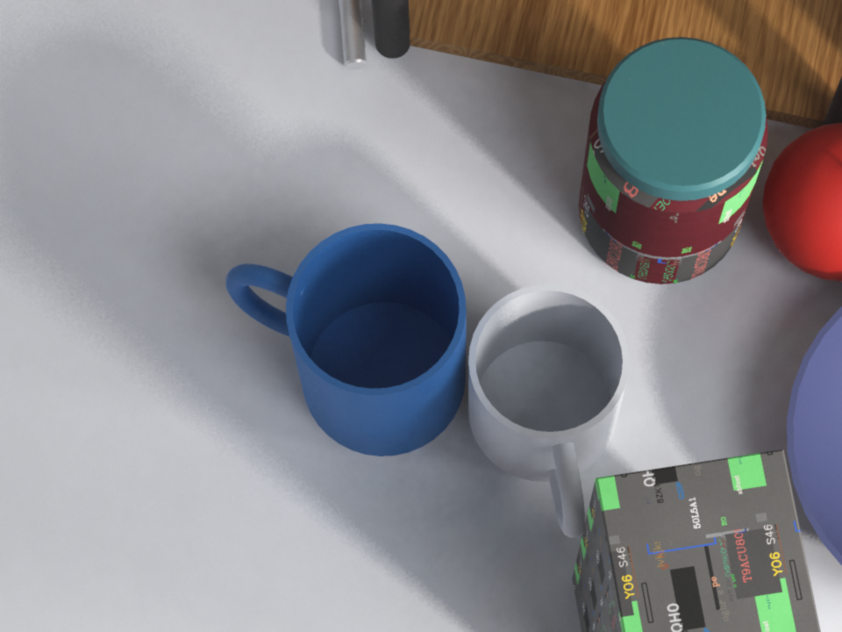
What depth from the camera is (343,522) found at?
3.567 feet

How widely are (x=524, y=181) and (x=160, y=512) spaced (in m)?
0.239

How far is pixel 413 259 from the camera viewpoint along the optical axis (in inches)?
41.08

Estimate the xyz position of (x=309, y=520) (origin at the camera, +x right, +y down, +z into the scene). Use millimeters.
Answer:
(-52, 96, 1088)

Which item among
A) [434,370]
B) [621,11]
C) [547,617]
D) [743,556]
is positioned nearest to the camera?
[743,556]

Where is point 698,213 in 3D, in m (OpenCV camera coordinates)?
(0.122, -0.045, 1.022)

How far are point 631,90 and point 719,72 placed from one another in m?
0.040

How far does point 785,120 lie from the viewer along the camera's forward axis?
3.744 feet

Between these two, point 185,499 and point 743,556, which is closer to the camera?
point 743,556

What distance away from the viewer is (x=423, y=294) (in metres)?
1.086

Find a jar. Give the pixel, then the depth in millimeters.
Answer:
[671,160], 1005 millimeters

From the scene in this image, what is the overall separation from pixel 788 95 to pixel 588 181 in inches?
5.23

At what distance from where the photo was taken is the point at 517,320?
106.9 centimetres

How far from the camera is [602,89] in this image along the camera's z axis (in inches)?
40.77

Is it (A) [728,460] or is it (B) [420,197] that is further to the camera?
(B) [420,197]

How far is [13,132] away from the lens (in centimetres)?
114.9

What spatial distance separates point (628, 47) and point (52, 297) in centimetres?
30.7

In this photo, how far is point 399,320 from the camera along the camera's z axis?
3.649ft
